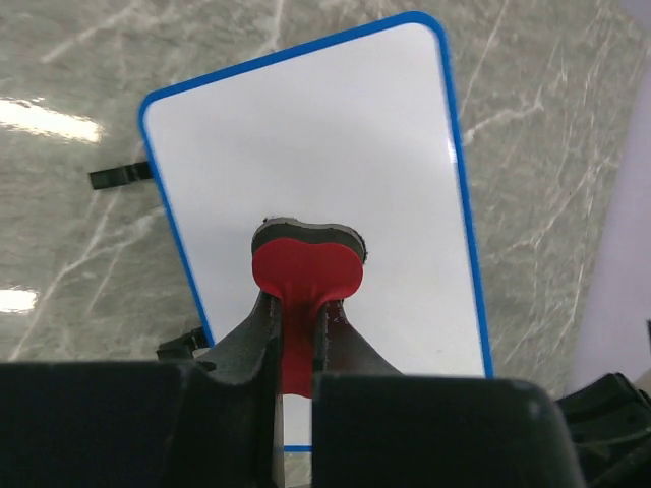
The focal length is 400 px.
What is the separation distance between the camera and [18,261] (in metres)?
0.28

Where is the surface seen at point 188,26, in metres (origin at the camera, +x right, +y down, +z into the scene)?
(-0.108, -0.176, 0.315)

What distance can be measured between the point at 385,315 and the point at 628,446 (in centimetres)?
16.5

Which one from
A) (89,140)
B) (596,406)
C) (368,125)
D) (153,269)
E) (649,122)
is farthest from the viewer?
(649,122)

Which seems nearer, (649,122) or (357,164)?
(357,164)

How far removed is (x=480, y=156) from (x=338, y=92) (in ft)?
1.06

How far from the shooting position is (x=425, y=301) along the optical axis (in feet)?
0.86

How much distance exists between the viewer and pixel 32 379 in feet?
0.12

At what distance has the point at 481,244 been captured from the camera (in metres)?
0.52

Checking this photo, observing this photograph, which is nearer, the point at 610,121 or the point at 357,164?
the point at 357,164

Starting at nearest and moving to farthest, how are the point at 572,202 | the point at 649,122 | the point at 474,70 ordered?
the point at 474,70 < the point at 572,202 < the point at 649,122

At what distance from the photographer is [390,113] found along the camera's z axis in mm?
235

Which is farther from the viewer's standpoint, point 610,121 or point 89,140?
point 610,121

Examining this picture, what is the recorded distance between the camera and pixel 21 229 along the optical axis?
282 mm

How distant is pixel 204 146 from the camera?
0.26 meters

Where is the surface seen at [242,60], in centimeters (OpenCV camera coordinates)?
(-7.0, -16.0, 33.9)

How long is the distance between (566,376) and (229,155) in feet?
2.33

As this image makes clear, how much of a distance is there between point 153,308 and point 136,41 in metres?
0.21

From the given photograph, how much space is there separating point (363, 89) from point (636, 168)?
68.6cm

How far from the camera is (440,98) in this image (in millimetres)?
228

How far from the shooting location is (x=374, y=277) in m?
0.26

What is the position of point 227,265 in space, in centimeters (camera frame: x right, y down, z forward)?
(-7.0, 1.4, 28.9)

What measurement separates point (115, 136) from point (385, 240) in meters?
0.22
